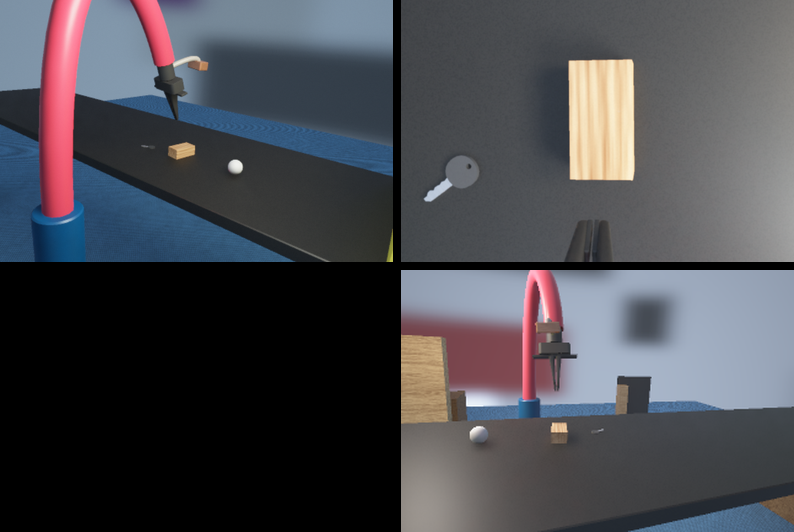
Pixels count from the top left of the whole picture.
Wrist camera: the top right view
so is the key at [456, 175] left of the tool tip or what
True or false?
Answer: true
In gripper-forward terms, how far away is the key at [456, 175] from the tips? Answer in a sentence.
Answer: Counting only the direction the gripper points, the key at [456, 175] is ahead of the jaw tips by 11.1 cm.
